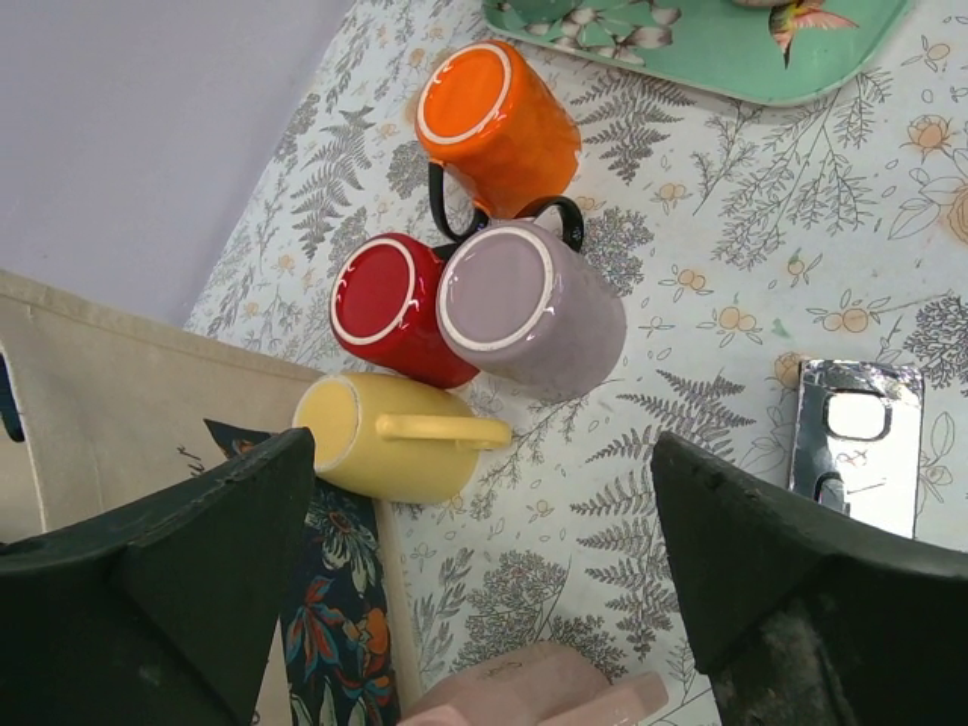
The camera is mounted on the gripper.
**Question:** hey, in this photo is the red mug near x=384, y=291 on the left or right side of the lilac mug near x=530, y=313?
**Answer:** left

**Question:** Assuming the orange mug near x=492, y=127 stays put, should the red mug near x=384, y=291 be carried down or up in the picture to reach it?
**Answer:** up

**Question:** Is the yellow mug near x=398, y=439 skinnier than 4.9 centimeters? Write 1 for yes and 0 for no.
**Answer:** 0

**Question:** Against the red mug near x=384, y=291, is the yellow mug near x=398, y=439 down or up in the picture?
**Answer:** down

**Question:** In the photo, compared with the lilac mug near x=530, y=313, is the yellow mug near x=398, y=439 down or up?
**Answer:** down

